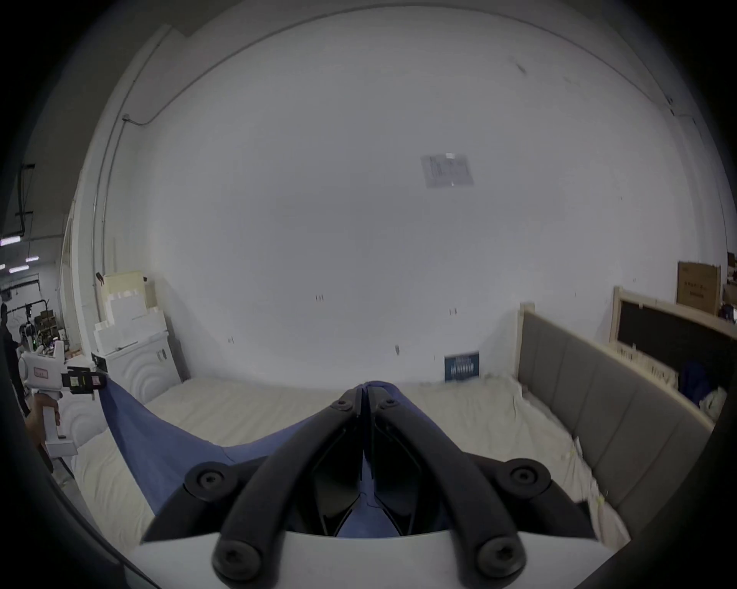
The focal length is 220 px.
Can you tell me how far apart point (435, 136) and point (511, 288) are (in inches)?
31.61

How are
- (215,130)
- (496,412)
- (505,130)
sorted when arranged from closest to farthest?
(496,412) → (505,130) → (215,130)

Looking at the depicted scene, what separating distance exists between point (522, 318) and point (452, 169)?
2.431 ft

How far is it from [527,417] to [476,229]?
787 mm

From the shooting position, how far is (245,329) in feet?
3.64

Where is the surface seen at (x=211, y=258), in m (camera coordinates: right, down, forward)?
(-0.946, -0.222, 1.077)

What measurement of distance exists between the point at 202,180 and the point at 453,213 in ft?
4.96

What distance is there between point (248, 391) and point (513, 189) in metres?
1.72

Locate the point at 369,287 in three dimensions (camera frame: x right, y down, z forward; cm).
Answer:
(0.0, -3.5, 97.7)

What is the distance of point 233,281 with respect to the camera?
1.07 meters

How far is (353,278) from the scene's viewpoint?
97.9 cm

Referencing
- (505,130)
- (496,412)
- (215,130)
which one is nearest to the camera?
(496,412)

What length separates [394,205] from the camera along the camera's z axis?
0.90 m

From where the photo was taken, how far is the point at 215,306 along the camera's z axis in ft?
3.69

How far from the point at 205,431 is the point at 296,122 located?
5.105ft

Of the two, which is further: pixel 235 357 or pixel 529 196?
pixel 235 357

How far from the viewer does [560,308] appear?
85.1cm

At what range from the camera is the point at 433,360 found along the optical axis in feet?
3.23

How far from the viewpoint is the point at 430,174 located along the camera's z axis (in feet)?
2.81

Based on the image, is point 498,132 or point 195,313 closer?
point 498,132

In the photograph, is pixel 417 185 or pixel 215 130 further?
pixel 215 130

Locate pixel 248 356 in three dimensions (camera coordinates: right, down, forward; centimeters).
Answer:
(-71.6, 36.6, 113.4)

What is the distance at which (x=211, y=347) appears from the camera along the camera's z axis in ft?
3.88
